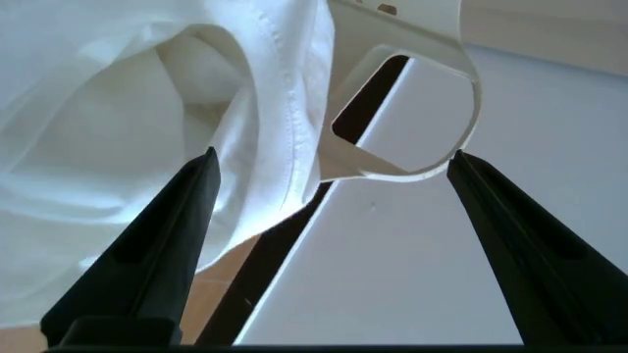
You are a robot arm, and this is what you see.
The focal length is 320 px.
From this vantage point, how far off is pixel (422, 270)? Roughly is fine. approx. 63 cm
From this vantage point, how far off is pixel (549, 149)? Roughly is fine. approx. 57 cm
Does pixel (427, 150) lie beyond 38 cm of the camera? yes
